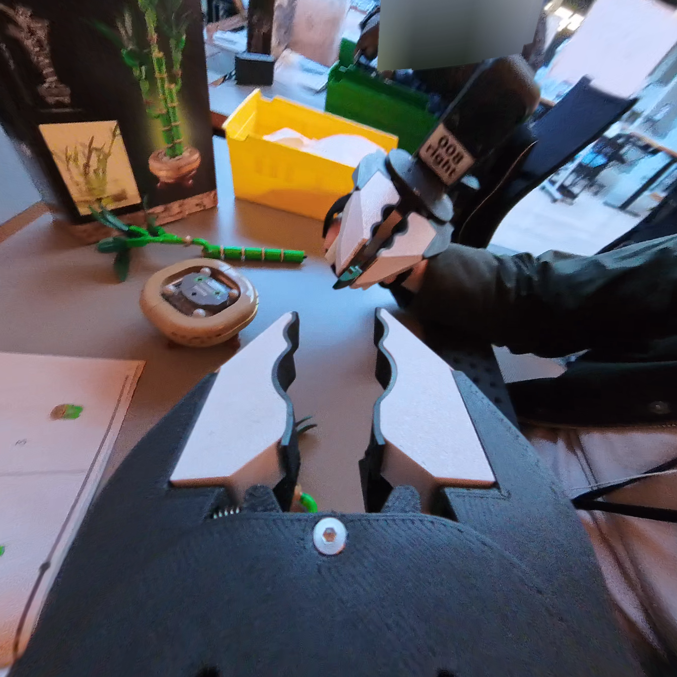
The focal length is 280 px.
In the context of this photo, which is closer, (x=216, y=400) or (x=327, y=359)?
(x=216, y=400)

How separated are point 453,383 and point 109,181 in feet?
1.351

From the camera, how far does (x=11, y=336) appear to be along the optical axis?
252 millimetres

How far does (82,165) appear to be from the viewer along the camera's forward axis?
0.947 ft

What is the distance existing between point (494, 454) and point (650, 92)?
22.325 ft

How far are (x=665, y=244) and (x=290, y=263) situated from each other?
0.436m

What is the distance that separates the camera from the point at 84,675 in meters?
0.037

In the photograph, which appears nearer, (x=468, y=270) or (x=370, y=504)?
(x=370, y=504)

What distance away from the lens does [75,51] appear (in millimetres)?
241

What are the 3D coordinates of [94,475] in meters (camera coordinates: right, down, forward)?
(-0.178, 0.100, 0.207)

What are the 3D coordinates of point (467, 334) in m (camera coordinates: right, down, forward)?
(0.179, -0.006, 0.393)

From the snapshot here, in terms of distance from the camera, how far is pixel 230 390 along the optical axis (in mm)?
87

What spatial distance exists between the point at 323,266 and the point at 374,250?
0.636ft

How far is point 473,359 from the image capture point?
1.190 ft

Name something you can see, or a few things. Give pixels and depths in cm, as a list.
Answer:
- dark sleeve (542, 293): 36.1 cm
- tabletop (66, 315): 27.8 cm

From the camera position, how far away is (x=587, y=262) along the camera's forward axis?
347 mm

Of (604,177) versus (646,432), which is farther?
(604,177)

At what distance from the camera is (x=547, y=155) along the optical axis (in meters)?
0.958
